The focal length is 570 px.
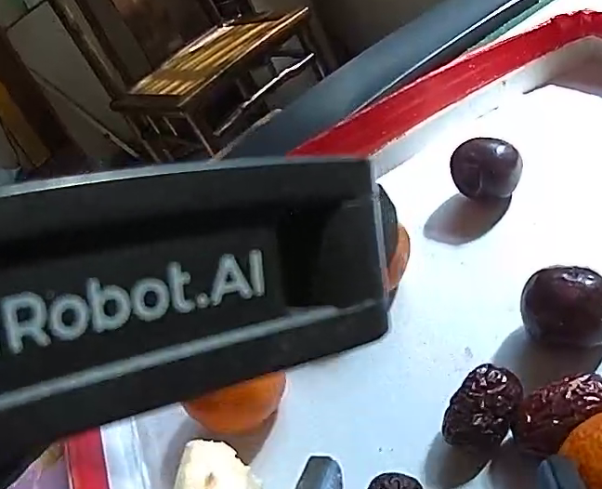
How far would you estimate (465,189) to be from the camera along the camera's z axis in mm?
205

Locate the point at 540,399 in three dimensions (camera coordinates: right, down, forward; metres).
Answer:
(0.060, 0.039, 0.132)

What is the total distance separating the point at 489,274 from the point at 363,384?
0.186 ft

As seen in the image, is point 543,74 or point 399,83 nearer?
point 543,74

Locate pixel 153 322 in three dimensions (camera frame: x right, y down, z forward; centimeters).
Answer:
(-1.3, 0.6, 4.9)

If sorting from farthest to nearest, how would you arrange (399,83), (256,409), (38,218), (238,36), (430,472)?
(238,36) > (399,83) > (256,409) > (430,472) > (38,218)

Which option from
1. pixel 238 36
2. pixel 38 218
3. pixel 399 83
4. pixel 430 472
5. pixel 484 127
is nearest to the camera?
pixel 38 218

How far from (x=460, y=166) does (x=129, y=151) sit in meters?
1.819

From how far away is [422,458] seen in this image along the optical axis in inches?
5.94

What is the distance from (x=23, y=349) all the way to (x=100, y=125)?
6.411ft

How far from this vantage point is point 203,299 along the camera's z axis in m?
0.052

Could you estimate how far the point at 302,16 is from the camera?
1.282 metres

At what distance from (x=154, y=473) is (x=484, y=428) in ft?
0.396

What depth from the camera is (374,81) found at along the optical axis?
314 millimetres

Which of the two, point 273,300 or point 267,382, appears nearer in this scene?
point 273,300

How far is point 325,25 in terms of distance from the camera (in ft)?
6.354

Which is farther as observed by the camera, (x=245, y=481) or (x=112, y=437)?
(x=112, y=437)

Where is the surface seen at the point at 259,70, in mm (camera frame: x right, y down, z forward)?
(-110, -409, 1309)

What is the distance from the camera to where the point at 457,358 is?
169 millimetres

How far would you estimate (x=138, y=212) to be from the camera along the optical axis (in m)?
0.048

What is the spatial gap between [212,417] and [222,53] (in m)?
1.262

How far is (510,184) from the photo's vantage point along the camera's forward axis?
0.198m

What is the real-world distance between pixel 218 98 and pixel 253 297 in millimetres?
1245
